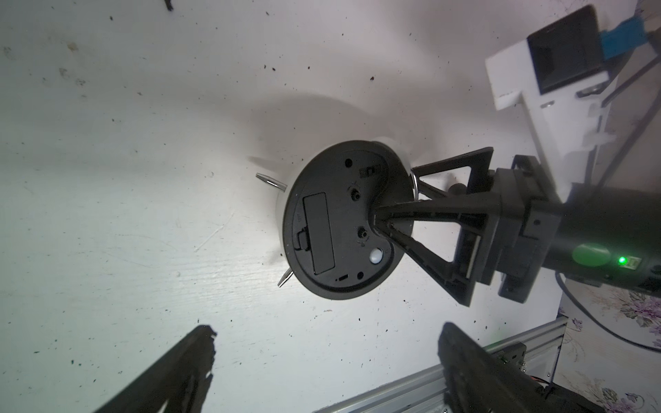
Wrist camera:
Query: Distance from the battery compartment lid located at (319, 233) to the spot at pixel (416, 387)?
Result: It comes to 0.326m.
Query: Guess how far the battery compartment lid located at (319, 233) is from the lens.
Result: Depth: 0.167m.
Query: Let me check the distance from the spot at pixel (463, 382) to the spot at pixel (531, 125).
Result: About 0.130m.
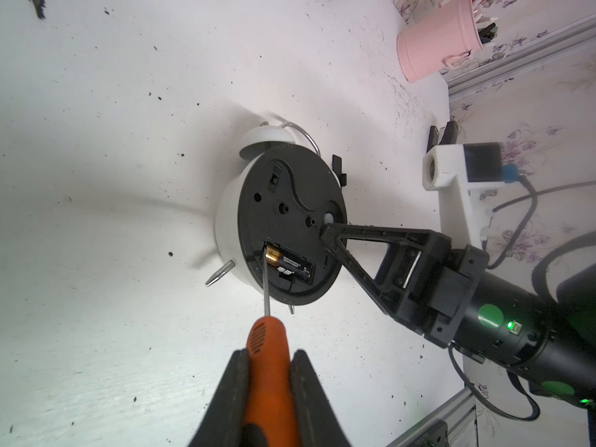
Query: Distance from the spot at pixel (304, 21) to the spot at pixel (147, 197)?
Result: It comes to 0.280m.
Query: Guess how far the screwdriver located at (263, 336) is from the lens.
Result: Depth: 0.087m.
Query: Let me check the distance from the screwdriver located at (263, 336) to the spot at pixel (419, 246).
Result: About 0.129m.
